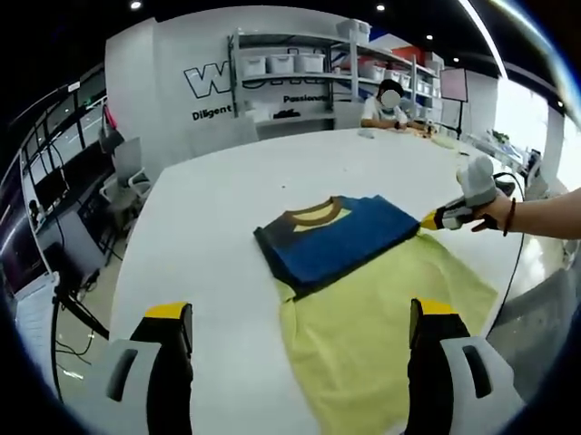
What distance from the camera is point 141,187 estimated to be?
4.761 ft

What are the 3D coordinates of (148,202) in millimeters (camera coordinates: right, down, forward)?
(-534, -53, 553)

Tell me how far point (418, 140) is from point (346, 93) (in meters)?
2.223

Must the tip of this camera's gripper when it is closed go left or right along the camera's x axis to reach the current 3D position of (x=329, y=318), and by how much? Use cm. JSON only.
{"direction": "right", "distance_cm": 4.9}

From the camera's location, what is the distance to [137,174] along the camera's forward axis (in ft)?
4.259

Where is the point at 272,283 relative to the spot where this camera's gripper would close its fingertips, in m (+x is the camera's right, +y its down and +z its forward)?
(-0.032, 0.054, 0.167)

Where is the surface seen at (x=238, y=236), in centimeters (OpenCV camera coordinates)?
(-11.7, 4.1, 38.5)

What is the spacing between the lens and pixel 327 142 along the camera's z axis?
90.7cm

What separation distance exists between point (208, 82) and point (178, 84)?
0.409 m

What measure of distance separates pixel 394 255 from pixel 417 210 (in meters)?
0.186

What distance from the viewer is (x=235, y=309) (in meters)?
0.254

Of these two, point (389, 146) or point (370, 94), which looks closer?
point (389, 146)

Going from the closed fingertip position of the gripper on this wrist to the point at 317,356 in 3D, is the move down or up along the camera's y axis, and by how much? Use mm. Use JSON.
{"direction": "down", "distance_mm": 122}

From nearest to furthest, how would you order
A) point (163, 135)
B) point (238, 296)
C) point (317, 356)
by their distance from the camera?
point (317, 356) → point (238, 296) → point (163, 135)

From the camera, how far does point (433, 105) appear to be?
118.98 inches

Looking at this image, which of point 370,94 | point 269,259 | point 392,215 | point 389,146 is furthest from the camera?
point 370,94

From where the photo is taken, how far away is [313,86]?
2.478 m

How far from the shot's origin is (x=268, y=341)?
215mm

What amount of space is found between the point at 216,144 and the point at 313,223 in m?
0.943

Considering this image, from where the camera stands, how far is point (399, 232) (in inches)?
13.69

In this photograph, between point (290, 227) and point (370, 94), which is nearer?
point (290, 227)

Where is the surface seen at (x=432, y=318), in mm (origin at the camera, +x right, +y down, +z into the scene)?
(68, 50, 67)

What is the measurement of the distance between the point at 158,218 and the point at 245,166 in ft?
1.240

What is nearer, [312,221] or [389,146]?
[312,221]

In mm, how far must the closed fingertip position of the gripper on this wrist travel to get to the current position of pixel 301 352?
138

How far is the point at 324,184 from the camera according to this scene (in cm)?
54.4

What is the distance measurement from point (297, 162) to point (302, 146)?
0.718ft
